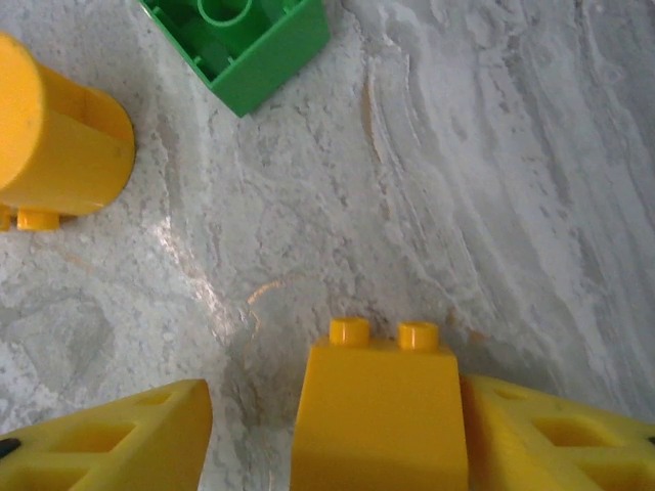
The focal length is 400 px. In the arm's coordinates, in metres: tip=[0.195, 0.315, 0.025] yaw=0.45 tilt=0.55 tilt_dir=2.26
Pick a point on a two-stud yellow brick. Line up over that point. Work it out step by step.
Two-stud yellow brick: at (379, 410)
Spot straight below the gripper: (333, 397)
Offset right in the image ≈ 0.011 m
Offset up in the image ≈ 0.002 m
Image right, in the arm's axes = (cos(yaw), sin(yaw)) = (cos(0.45), sin(0.45)) = (0.900, 0.435)
Image up, in the arm's axes = (-sin(yaw), cos(yaw)) = (-0.435, 0.900)
Move = offset right * image right + offset up * image up = 0.011 * (0.900, 0.435) + 0.002 * (-0.435, 0.900) = (0.009, 0.007) m
Goal = tip + move = (0.195, 0.315) + (0.009, 0.007) = (0.204, 0.322) m
Length of the move = sqrt(0.009^2 + 0.007^2) = 0.011 m
Lined up already (within 0.02 m)? 0.011 < 0.02, so yes
